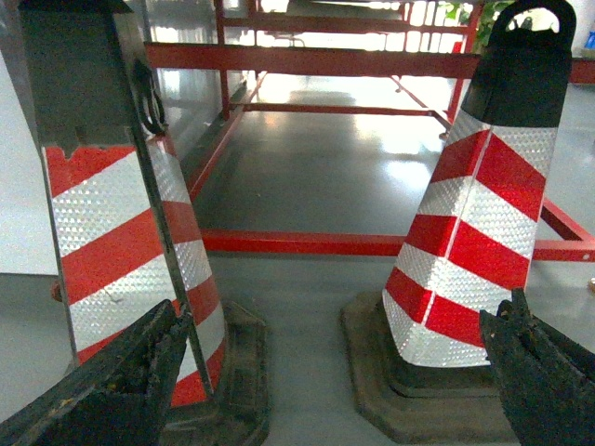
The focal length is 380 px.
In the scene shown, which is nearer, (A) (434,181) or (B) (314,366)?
(A) (434,181)

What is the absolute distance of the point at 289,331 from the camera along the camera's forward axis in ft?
2.710

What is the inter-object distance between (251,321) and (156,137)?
45.0 cm

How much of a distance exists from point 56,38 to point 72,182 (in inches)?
5.53

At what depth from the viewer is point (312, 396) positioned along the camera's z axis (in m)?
0.694

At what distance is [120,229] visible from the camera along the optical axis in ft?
1.410

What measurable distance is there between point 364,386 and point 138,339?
0.666 meters

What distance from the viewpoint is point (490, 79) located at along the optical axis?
1.592 ft

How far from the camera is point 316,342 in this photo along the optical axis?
80.0 cm

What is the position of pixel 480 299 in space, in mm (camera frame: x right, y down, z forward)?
(274, 107, 589)

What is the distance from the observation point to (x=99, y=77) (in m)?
0.370

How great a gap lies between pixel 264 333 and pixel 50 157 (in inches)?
19.43

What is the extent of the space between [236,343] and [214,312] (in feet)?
0.422

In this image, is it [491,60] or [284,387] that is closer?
[491,60]

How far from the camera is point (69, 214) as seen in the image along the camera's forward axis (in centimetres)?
41.7

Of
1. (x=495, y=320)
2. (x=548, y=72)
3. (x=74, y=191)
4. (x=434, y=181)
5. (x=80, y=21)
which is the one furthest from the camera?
(x=434, y=181)

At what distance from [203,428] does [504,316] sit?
58.7cm

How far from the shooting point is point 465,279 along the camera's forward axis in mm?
572

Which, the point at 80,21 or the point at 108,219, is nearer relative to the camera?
the point at 80,21

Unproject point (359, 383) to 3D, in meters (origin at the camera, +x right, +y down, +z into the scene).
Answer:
(0.098, 0.282, 0.694)

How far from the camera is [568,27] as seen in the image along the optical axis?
0.455 metres

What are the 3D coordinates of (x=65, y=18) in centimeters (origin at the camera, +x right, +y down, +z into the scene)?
(-22.4, -20.0, 34.9)

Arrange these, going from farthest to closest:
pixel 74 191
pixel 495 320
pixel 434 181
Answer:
1. pixel 434 181
2. pixel 74 191
3. pixel 495 320
